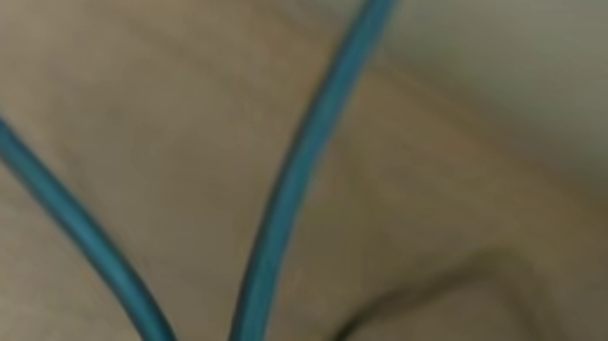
Query: Estimate the camera's range to pixel column 536, row 283.
Result: Around 38 centimetres.
Query: Say the depth of pixel column 146, row 99.
Result: Around 26 centimetres.
Query: depth of pixel column 195, row 145
Result: Around 27 centimetres.
Query: Estimate how far pixel column 146, row 99 lies from pixel column 213, row 283 in the physical scene.
Result: Around 7 centimetres.
Query: What depth would a depth sensor at the camera report for pixel column 202, row 314?
Result: Around 25 centimetres.
Query: What is the depth separation between pixel column 118, row 237 and pixel column 354, row 202, the farther of the two?
Result: Around 7 centimetres.
Query: What's the camera depth reading for pixel column 213, row 283?
Result: Around 26 centimetres.
